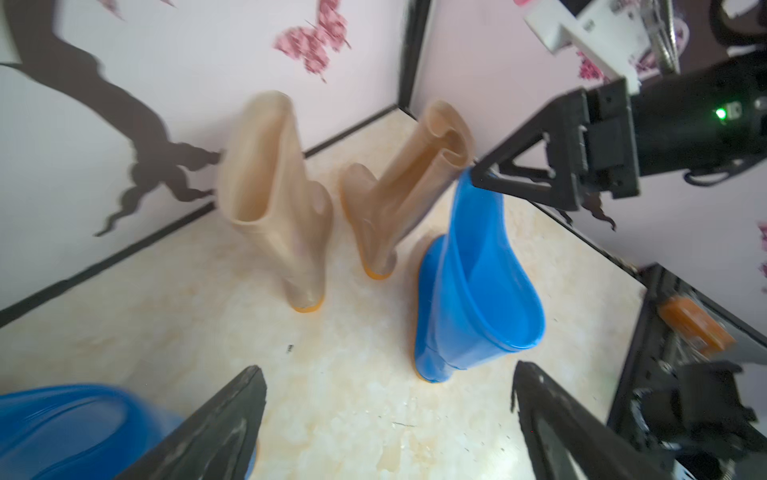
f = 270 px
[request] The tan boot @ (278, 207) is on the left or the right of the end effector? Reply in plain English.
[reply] With respect to the fingers, the tan boot @ (278, 207) is located on the left.
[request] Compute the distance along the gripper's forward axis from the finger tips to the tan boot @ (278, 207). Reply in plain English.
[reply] The forward offset of the tan boot @ (278, 207) from the gripper's fingertips along the gripper's axis is 0.138 m.
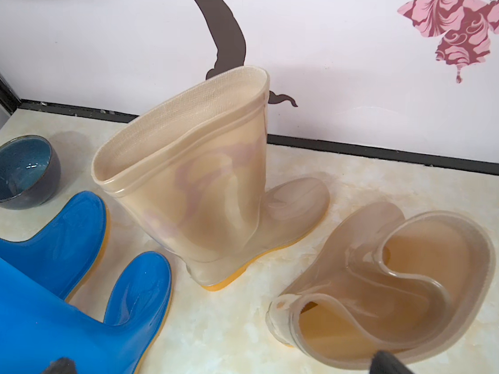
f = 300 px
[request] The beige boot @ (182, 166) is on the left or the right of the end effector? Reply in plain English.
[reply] With respect to the fingers, the beige boot @ (182, 166) is located on the left.
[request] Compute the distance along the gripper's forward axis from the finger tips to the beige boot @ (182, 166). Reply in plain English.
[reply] The forward offset of the beige boot @ (182, 166) from the gripper's fingertips along the gripper's axis is 0.177 m.
